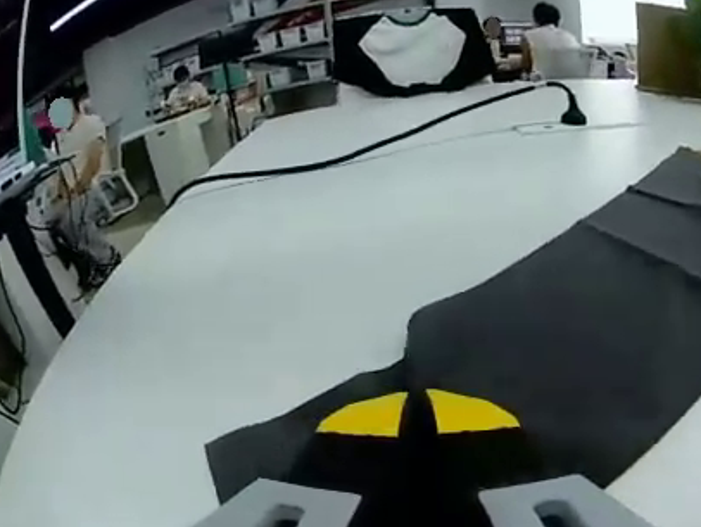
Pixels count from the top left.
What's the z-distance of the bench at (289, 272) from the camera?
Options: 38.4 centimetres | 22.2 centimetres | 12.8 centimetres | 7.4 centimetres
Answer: 22.2 centimetres
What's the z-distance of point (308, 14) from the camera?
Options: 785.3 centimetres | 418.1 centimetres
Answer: 418.1 centimetres
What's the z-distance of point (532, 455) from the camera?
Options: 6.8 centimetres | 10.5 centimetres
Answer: 6.8 centimetres
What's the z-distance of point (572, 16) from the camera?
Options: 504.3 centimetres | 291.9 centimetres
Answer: 291.9 centimetres
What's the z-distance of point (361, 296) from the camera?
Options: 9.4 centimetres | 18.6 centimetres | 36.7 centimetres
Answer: 18.6 centimetres
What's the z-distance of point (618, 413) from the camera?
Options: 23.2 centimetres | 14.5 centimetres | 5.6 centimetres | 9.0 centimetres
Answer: 9.0 centimetres
